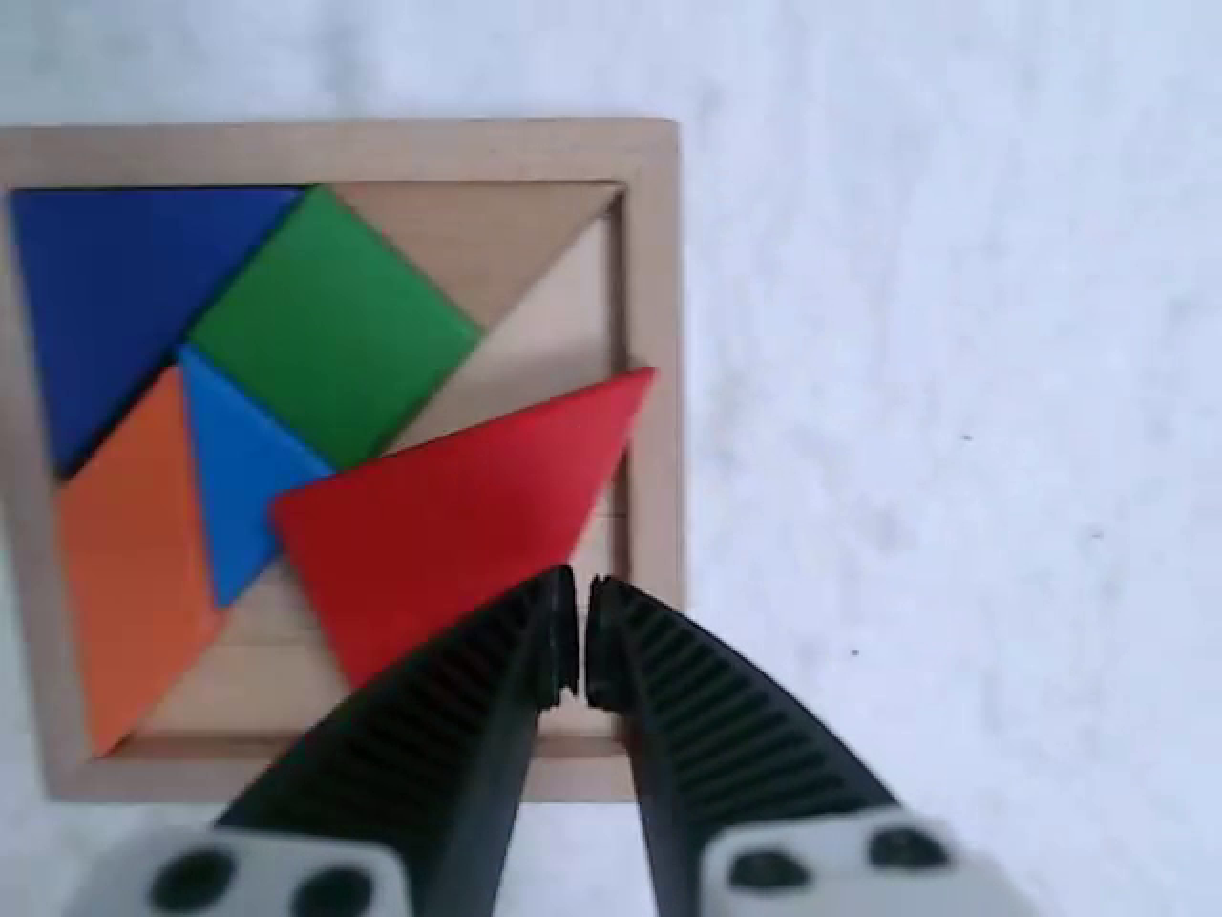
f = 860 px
Am I right that the green square at 333,333 is wider than 5.6 centimeters?
Answer:
Nope
